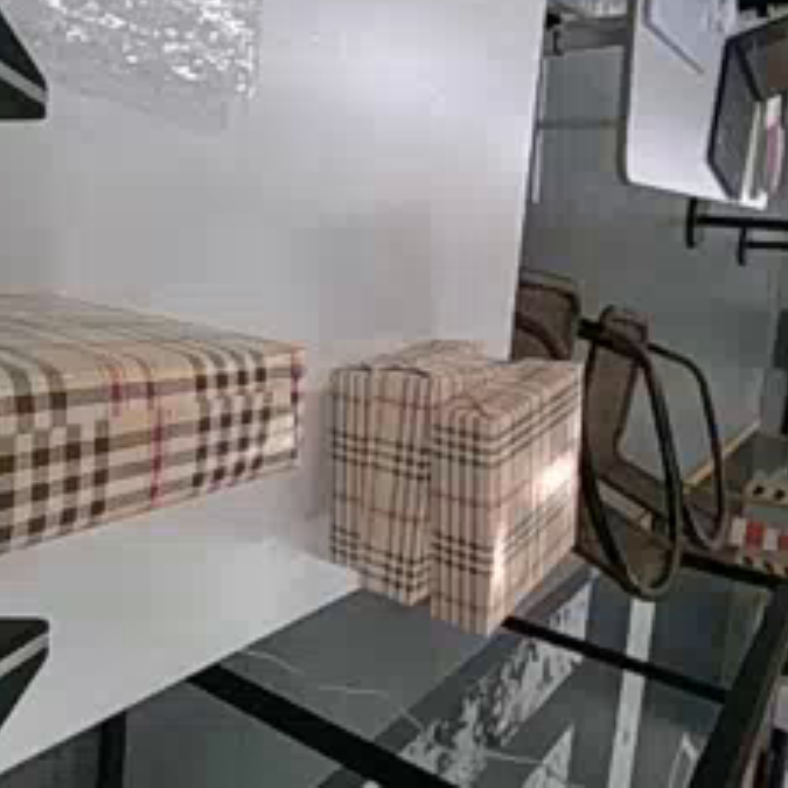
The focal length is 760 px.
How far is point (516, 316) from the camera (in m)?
1.261
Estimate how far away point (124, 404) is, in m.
0.139
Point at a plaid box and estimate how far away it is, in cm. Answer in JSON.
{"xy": [506, 429], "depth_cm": 31.7}
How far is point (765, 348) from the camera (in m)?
7.550
